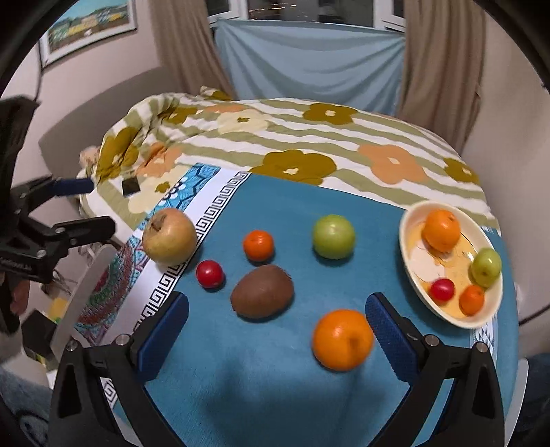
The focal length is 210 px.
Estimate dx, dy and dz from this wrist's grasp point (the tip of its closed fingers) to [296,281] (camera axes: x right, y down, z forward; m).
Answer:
(0.023, 0.016, 0.106)

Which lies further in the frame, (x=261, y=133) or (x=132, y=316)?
(x=261, y=133)

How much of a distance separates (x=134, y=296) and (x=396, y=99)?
1.632 meters

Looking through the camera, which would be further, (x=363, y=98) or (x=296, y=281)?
(x=363, y=98)

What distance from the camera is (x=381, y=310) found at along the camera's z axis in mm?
89

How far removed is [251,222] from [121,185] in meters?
0.749

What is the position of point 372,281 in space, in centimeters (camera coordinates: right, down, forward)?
(11.4, 5.4, 22.7)

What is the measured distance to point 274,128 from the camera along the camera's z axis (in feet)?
2.854

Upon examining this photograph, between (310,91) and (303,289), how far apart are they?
1.480m

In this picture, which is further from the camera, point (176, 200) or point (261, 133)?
point (261, 133)

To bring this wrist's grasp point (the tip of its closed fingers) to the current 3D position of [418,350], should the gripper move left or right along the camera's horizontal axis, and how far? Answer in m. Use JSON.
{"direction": "right", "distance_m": 0.053}

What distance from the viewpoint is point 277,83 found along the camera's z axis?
123.0cm

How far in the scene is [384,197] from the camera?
23.09 inches

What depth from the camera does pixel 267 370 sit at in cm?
17.6

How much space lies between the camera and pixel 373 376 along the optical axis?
160mm

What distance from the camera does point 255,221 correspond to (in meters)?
0.294

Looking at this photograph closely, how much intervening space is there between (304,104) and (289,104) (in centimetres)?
7.9

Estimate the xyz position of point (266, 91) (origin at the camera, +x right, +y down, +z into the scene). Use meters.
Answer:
(-0.065, -1.067, 1.298)

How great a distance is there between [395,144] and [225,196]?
0.813 metres

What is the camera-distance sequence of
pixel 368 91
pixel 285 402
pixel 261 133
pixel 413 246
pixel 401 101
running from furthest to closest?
pixel 368 91 > pixel 401 101 > pixel 261 133 > pixel 413 246 > pixel 285 402

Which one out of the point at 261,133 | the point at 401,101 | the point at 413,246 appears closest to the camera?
the point at 413,246

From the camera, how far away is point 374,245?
10.20 inches

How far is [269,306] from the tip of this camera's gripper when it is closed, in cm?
7.2

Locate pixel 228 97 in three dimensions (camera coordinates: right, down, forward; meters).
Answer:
(-0.357, -1.038, 1.308)

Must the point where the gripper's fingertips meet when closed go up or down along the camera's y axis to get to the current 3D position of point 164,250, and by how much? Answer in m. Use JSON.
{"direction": "up", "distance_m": 0.020}

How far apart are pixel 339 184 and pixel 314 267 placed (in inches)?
17.08

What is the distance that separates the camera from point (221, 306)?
22.1 centimetres
